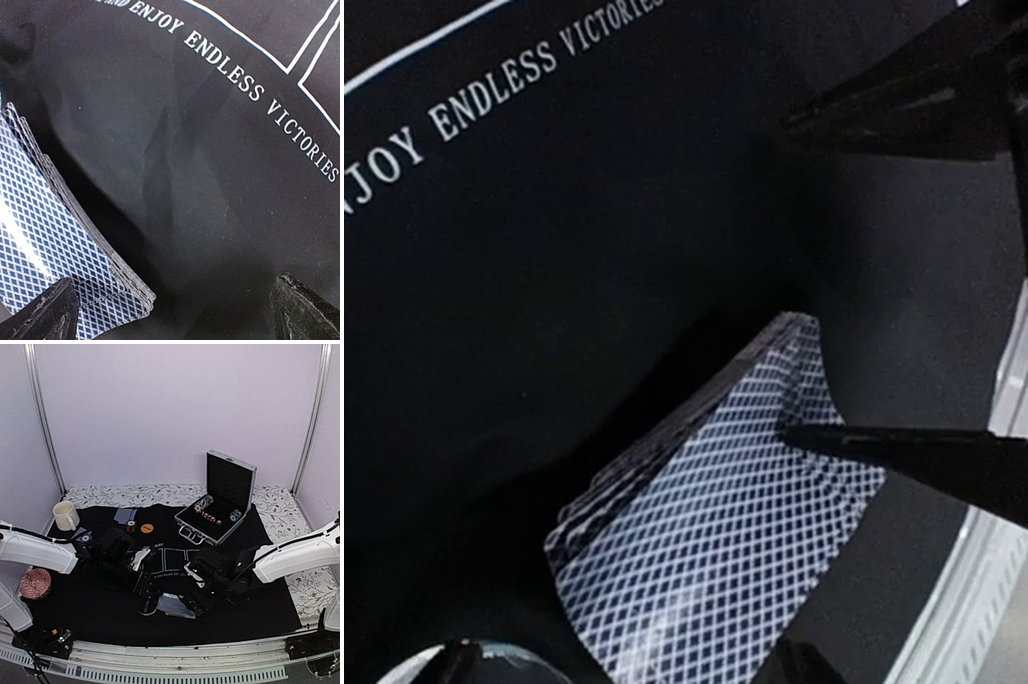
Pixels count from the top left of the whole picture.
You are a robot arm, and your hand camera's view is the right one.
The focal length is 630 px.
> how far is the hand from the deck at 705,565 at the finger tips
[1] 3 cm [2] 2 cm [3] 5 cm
3
